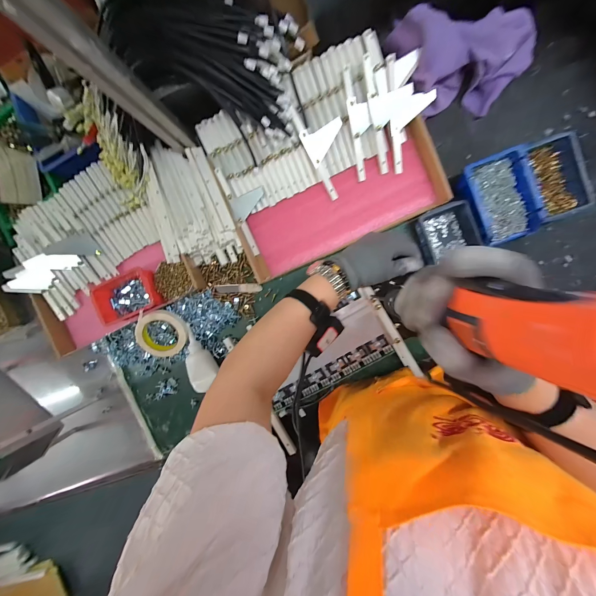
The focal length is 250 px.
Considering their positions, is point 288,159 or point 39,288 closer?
point 288,159

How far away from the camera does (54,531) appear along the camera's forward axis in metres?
0.834

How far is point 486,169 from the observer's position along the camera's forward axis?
0.470 m

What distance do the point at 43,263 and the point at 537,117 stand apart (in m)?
1.134

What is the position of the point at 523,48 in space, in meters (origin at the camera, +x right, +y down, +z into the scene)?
(0.404, -0.446, 0.452)

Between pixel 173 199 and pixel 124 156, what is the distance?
11.2cm

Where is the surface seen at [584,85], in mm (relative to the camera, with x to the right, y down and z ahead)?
(551, -410, 486)

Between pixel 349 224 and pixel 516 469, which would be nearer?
pixel 516 469

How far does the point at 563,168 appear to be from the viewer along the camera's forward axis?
483 mm

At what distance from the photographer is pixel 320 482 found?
8.82 inches

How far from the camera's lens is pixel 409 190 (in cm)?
52.5

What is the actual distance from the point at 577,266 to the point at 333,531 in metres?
0.665

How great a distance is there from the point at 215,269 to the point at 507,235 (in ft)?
2.018

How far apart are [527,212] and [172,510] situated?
66.3cm

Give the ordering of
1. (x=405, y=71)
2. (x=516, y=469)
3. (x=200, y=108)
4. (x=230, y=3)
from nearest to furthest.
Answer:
(x=516, y=469), (x=230, y=3), (x=405, y=71), (x=200, y=108)

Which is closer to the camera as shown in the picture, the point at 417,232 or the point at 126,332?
the point at 417,232

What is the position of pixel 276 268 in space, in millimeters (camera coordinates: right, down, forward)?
(-49, -67, 579)

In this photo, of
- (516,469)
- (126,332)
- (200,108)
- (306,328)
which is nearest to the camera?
(516,469)

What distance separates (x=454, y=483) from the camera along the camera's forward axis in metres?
0.173

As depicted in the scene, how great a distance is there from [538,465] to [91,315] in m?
0.932

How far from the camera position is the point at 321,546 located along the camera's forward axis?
0.595ft

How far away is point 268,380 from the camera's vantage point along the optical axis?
0.985 feet

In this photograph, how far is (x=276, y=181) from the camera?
0.545 meters
